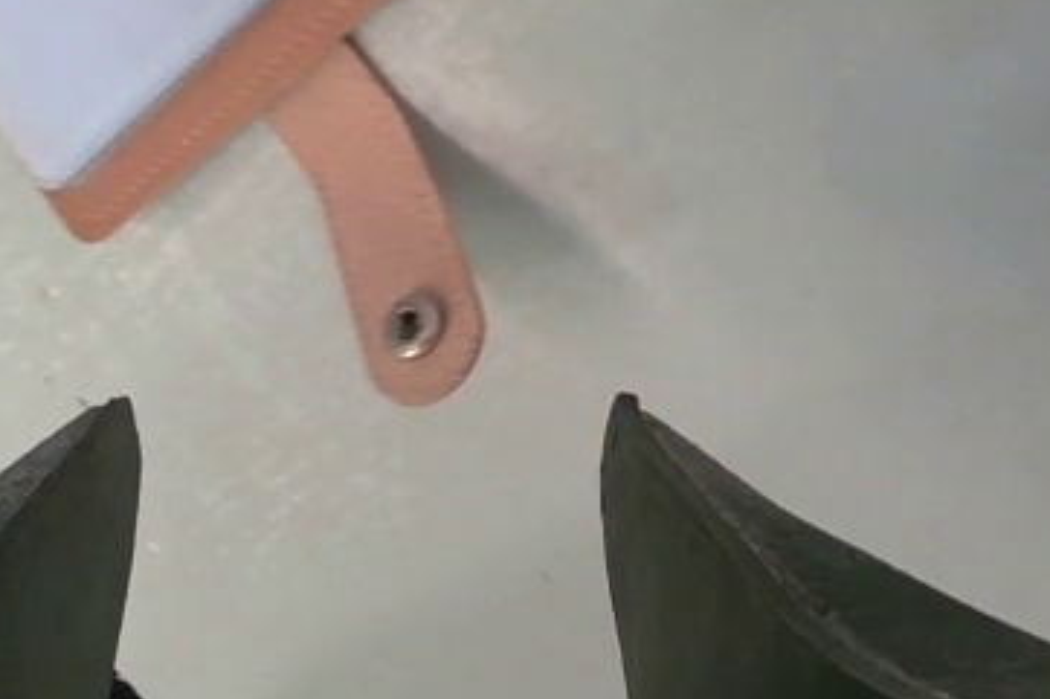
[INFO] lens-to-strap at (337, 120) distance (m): 0.200
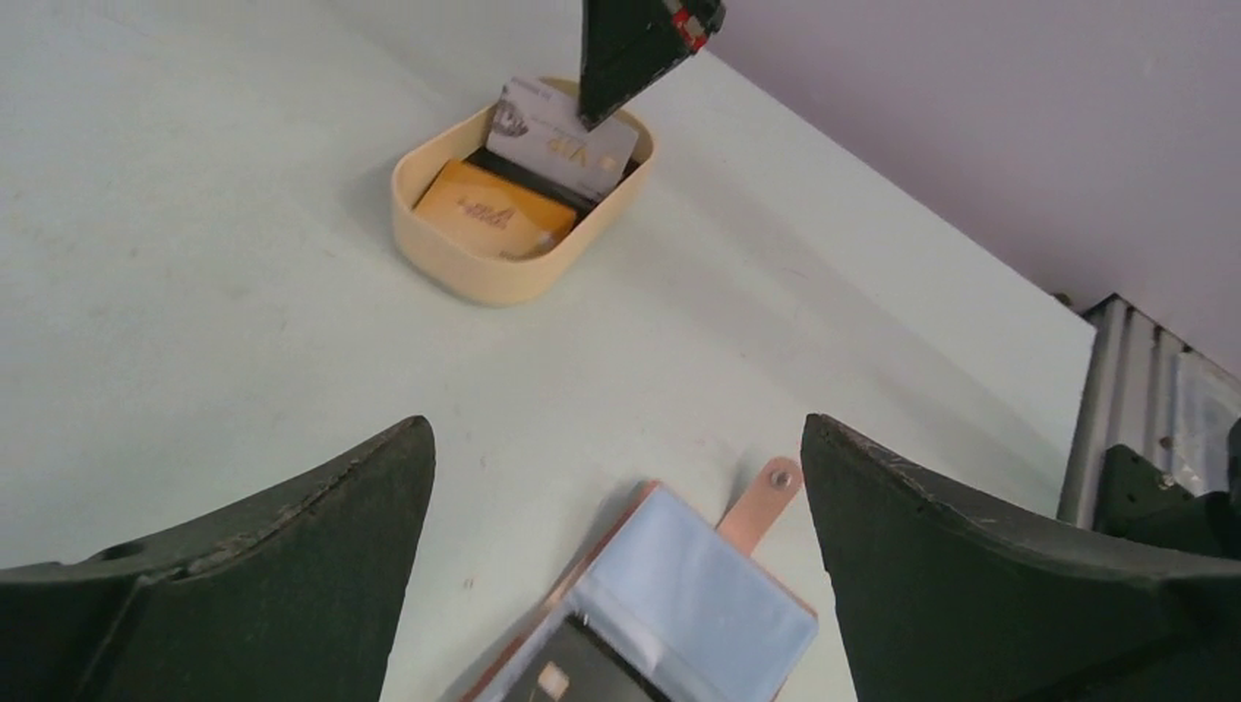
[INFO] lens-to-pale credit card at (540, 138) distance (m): 0.393
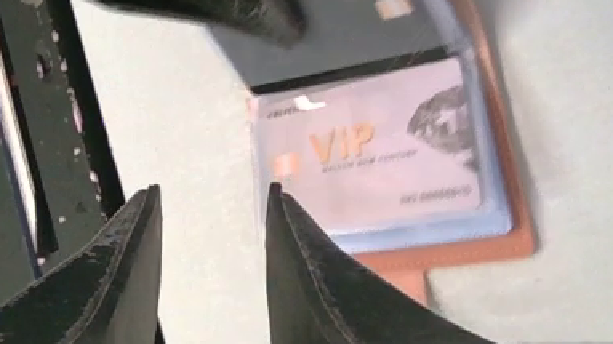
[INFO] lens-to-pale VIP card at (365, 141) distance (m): 0.261
